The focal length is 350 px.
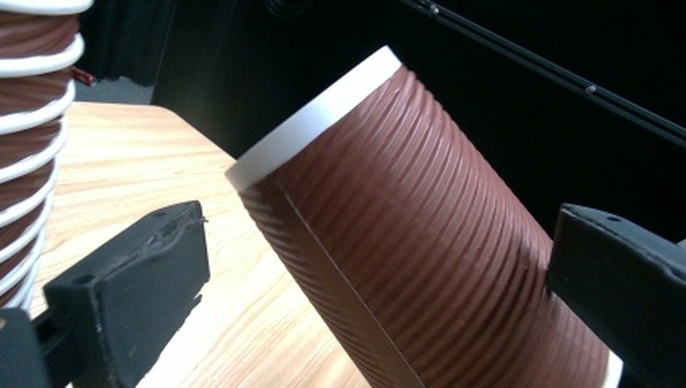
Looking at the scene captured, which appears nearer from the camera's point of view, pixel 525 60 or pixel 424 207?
pixel 424 207

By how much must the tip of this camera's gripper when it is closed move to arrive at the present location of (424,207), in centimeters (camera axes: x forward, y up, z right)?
(-2.0, 0.4, 1.2)

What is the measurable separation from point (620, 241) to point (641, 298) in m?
0.011

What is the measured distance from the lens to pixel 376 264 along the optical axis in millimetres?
96

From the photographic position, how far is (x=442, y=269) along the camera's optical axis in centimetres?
9.4

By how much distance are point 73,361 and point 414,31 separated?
3.781 feet

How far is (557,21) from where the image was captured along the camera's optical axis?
890 millimetres

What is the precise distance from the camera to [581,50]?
0.871 meters

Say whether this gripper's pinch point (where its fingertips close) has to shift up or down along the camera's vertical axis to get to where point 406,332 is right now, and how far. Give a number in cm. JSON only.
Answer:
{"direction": "down", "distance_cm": 3.1}

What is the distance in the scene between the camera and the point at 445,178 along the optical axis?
9.6 centimetres

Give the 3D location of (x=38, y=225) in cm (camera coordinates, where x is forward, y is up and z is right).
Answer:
(11.2, -1.0, -9.8)

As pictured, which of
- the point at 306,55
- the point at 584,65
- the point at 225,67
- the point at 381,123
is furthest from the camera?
the point at 225,67

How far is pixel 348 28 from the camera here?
1.144 meters

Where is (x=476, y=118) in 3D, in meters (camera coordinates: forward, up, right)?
(1.005, 0.217, 0.382)

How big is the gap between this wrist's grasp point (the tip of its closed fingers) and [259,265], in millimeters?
282

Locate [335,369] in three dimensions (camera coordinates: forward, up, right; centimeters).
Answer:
(30.6, -15.3, -0.7)

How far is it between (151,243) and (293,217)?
38 millimetres

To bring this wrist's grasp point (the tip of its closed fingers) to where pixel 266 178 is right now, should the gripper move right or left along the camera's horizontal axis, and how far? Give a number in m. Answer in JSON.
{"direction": "left", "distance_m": 0.031}

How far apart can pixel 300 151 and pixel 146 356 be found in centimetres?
5.6

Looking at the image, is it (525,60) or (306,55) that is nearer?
(525,60)

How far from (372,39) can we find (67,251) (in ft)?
3.419

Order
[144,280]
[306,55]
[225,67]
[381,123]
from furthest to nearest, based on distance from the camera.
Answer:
[225,67] > [306,55] > [381,123] > [144,280]

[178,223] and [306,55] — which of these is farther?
[306,55]

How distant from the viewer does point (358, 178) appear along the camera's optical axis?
3.63 inches

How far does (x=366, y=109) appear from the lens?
0.093 meters

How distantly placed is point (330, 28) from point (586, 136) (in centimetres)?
83.0

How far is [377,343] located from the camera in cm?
10.4
